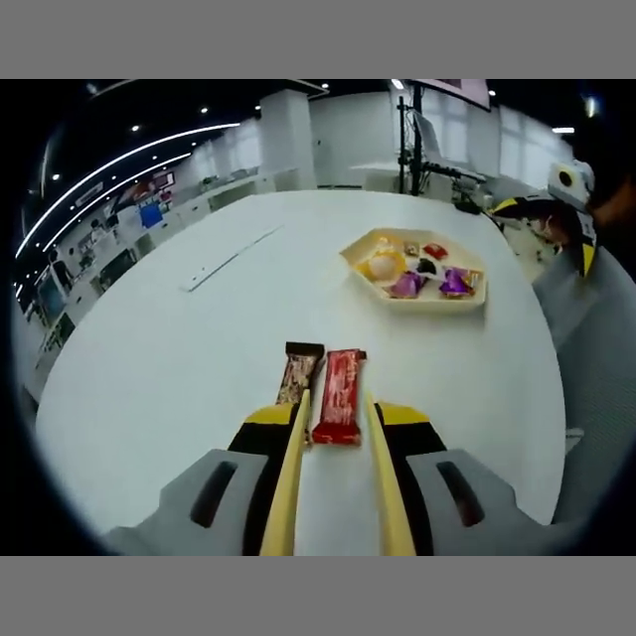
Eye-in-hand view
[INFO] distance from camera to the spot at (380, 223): 44.9 centimeters.
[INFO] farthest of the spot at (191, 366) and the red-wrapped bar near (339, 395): The spot at (191, 366).
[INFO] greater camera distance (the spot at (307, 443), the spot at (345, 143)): The spot at (345, 143).
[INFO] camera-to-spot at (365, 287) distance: 27.2 centimeters.
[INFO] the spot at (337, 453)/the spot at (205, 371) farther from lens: The spot at (205, 371).
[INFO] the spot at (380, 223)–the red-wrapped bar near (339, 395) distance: 41.5 centimeters.
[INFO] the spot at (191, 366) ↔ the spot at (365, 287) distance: 24.0 centimeters.
